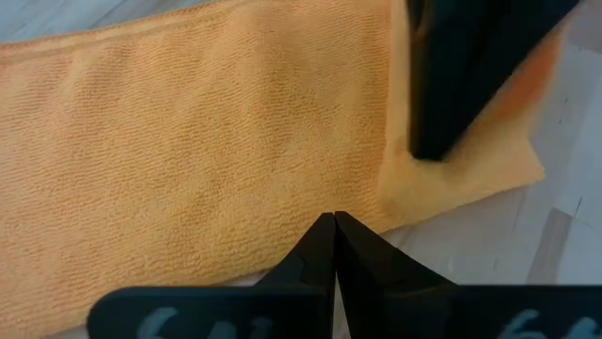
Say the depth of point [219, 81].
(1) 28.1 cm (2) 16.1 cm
2
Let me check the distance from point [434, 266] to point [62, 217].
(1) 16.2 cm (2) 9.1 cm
1
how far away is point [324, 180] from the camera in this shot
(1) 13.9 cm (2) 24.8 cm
1
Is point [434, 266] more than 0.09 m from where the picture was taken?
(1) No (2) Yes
2
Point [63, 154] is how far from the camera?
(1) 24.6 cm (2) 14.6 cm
2
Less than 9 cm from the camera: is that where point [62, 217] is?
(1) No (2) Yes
1
